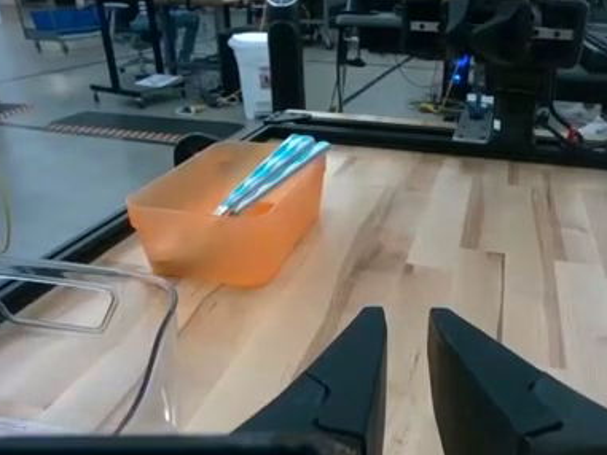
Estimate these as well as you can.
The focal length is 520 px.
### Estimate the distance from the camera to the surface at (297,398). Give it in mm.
66 mm

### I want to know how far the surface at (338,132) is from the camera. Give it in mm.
784 mm

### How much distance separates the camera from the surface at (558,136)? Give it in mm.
697 mm

